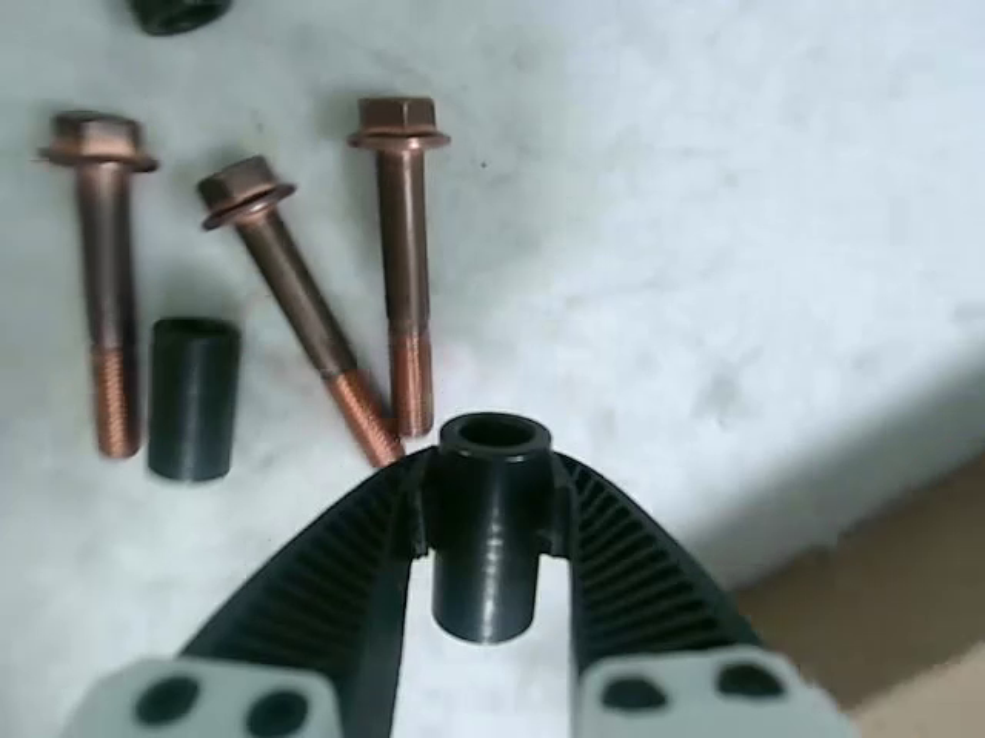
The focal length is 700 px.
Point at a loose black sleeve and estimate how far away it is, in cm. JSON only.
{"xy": [193, 397], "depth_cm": 14.4}
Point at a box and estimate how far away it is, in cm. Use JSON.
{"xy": [885, 617], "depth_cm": 14.8}
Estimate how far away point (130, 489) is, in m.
0.161
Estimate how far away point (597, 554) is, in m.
0.100
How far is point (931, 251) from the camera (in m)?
0.160
